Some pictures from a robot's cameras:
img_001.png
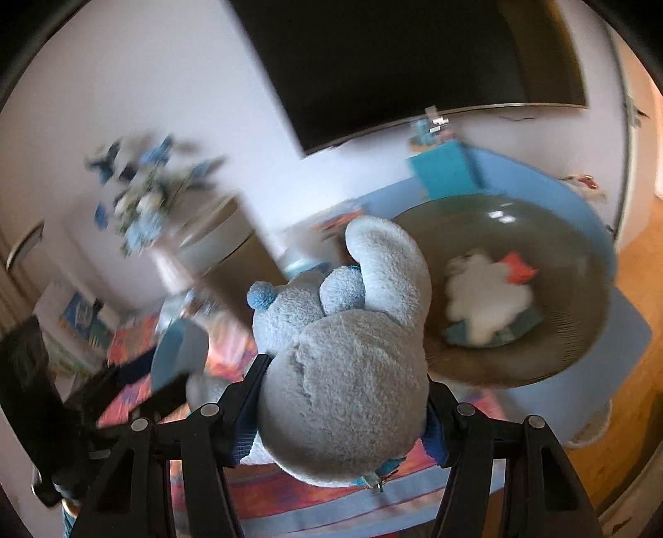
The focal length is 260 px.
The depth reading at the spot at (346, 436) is seven centimetres.
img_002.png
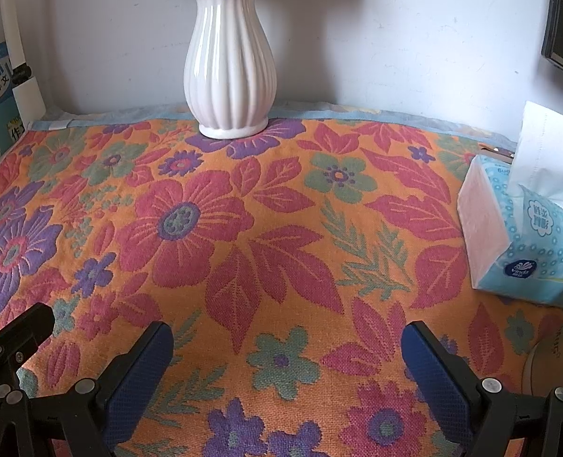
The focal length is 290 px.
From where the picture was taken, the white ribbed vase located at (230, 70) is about twenty-two centimetres away.
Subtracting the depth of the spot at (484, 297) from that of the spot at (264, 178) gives eight centimetres.
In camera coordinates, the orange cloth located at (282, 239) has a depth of eighteen centimetres.
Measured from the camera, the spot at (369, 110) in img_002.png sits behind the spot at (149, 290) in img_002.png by twenty centimetres.
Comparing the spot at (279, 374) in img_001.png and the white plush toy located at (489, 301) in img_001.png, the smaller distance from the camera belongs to the spot at (279, 374) in img_001.png.
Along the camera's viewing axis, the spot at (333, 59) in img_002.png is thirty-three centimetres out.
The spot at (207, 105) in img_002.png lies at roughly twenty-five centimetres from the camera.
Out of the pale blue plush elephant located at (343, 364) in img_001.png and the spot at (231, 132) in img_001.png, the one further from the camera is the spot at (231, 132) in img_001.png.
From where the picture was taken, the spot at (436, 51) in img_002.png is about twenty-nine centimetres away.
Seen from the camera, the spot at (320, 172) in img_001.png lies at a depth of fifty-two centimetres.
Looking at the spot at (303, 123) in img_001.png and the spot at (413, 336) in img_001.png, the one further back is the spot at (303, 123) in img_001.png.
